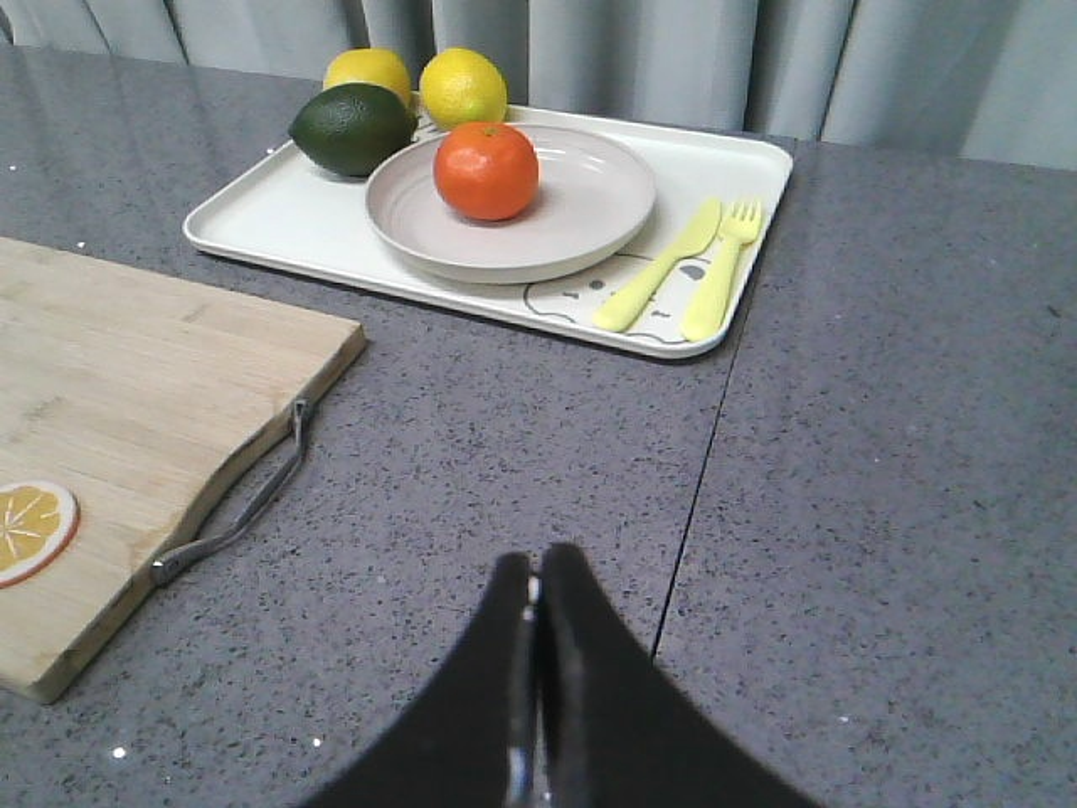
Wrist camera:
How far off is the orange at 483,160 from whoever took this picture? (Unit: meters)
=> 0.539
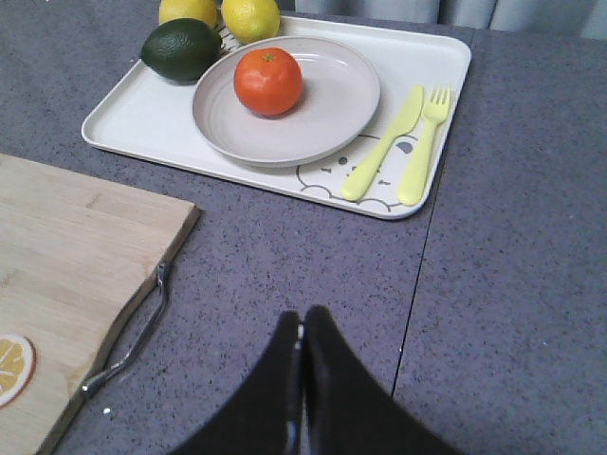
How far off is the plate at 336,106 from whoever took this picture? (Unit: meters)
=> 0.506
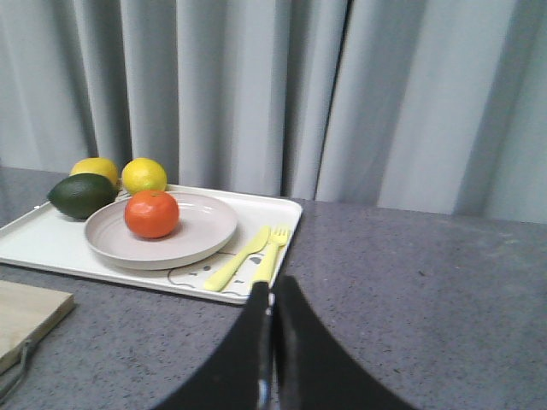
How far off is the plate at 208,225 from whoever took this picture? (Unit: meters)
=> 0.615
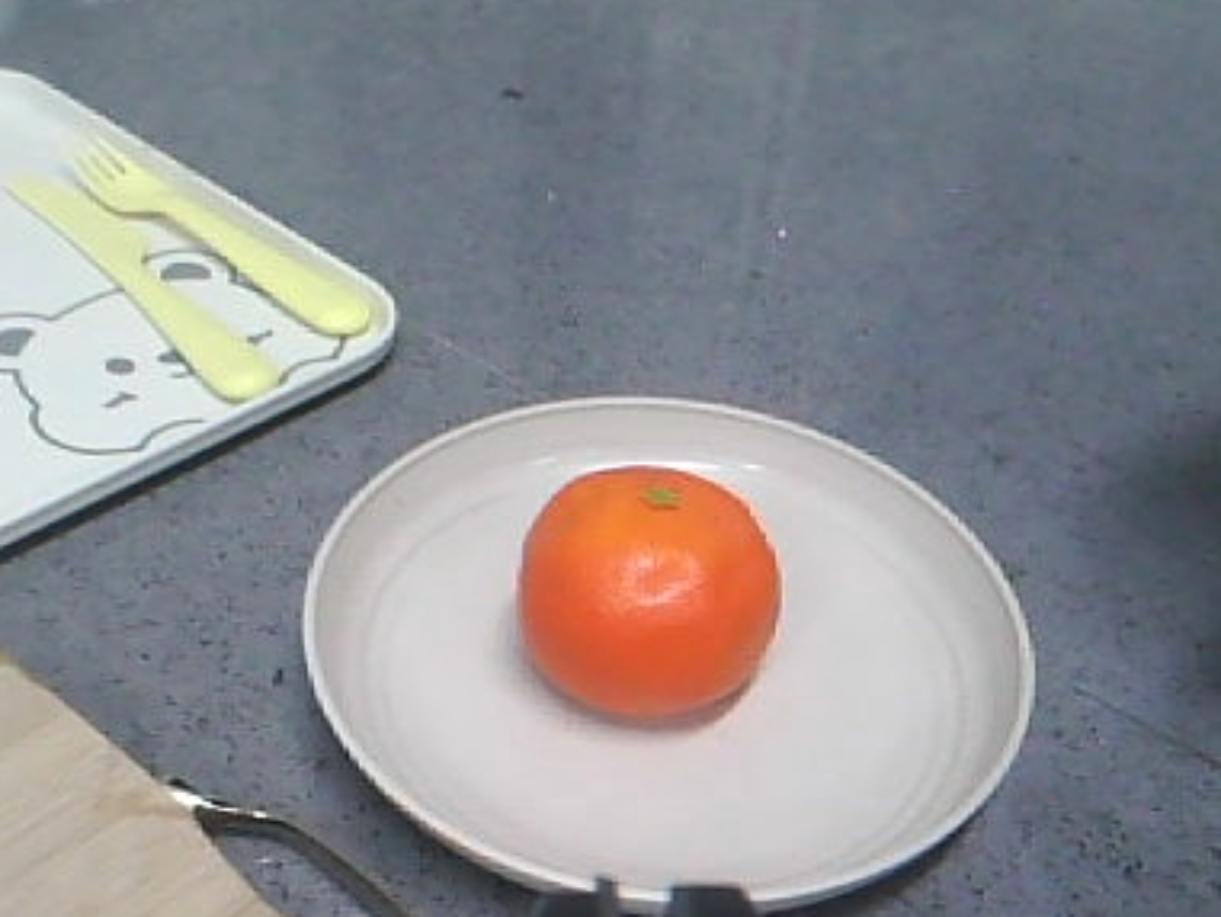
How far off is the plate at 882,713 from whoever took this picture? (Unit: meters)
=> 0.443
